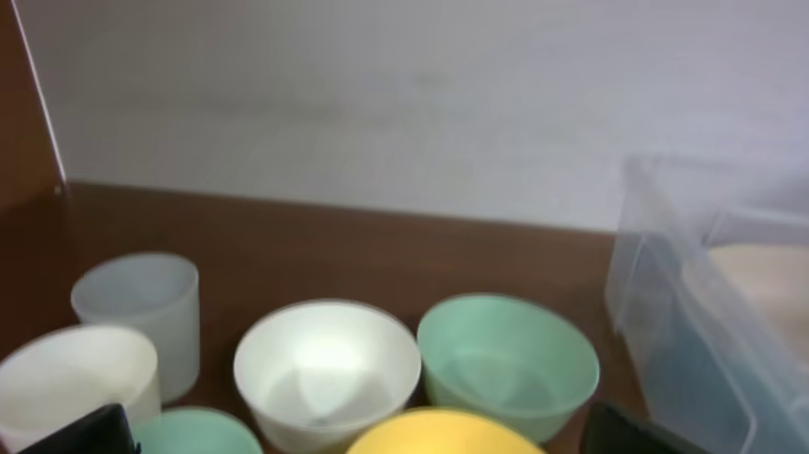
| the container @ (733, 395) offset from gripper (L/R) | Right 0.172 meters |
| the container @ (733, 395) camera distance | 0.216 meters |
